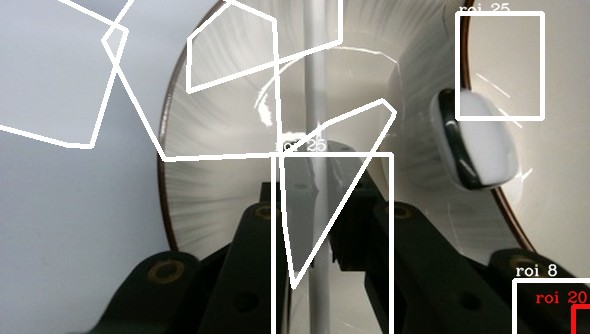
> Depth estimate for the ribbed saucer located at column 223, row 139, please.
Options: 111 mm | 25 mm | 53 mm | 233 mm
111 mm
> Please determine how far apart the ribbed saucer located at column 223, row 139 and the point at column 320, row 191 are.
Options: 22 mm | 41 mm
41 mm
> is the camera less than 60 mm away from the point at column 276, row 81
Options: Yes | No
No
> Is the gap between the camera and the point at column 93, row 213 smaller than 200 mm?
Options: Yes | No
Yes
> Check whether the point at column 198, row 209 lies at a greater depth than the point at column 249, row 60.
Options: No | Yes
No
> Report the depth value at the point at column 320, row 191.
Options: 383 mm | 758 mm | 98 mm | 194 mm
98 mm
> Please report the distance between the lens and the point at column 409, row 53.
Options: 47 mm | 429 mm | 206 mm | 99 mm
99 mm
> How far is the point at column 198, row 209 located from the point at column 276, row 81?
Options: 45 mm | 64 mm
64 mm
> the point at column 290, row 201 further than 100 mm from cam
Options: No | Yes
No
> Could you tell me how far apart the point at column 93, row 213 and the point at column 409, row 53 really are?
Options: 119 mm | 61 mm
119 mm
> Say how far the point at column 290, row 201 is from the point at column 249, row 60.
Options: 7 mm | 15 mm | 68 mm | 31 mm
68 mm
